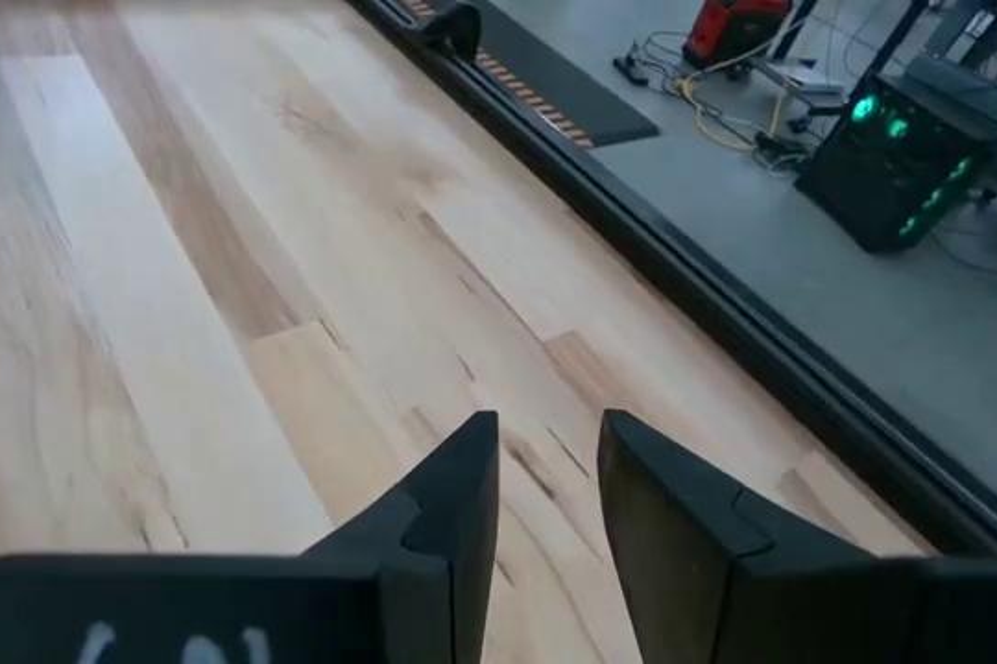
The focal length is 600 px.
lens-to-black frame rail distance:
27.5 cm
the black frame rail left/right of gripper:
right
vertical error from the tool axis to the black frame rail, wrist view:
down: 11.1 cm
